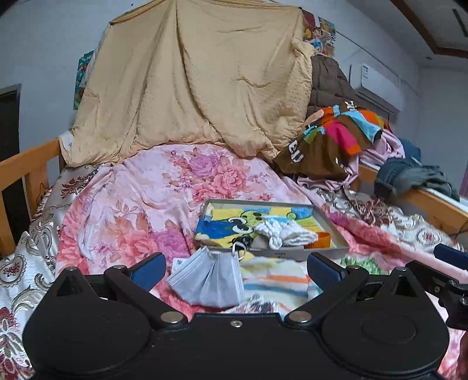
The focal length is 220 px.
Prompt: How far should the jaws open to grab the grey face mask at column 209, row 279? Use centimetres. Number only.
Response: 10.6

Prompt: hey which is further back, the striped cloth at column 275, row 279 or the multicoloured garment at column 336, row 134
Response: multicoloured garment

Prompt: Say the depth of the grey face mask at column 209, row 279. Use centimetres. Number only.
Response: 31.0

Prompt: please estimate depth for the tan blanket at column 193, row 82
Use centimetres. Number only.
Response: 97.7

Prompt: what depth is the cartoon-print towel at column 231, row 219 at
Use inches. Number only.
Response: 24.7

